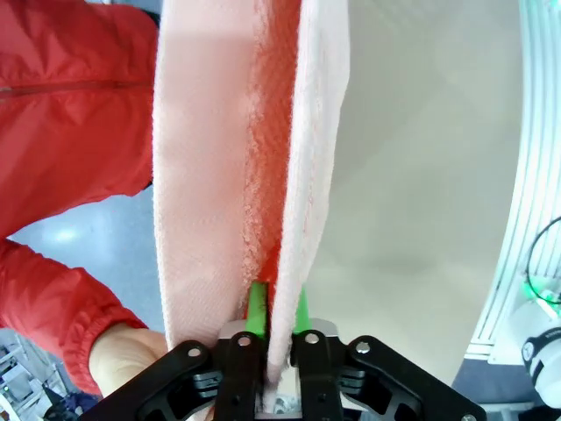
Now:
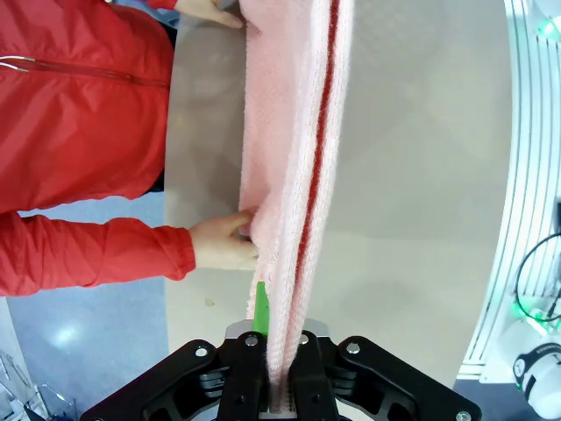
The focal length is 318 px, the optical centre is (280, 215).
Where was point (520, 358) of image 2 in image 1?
[529, 341]
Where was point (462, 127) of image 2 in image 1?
[471, 100]
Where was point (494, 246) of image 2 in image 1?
[504, 224]
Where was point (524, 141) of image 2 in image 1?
[537, 116]
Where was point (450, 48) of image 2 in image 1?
[457, 17]
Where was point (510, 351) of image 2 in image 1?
[520, 332]
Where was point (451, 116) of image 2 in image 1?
[460, 87]
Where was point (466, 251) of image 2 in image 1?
[475, 229]
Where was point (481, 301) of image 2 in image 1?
[490, 281]
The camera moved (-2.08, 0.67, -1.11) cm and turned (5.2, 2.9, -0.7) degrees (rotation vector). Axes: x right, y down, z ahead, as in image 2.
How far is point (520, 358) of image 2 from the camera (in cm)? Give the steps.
In image 1: (529, 341)
Lens distortion: too large to triangulate
Estimated depth ≈ 48.4 cm
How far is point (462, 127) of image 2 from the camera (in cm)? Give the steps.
In image 1: (471, 100)
Lens distortion: too large to triangulate
Estimated depth ≈ 43.0 cm
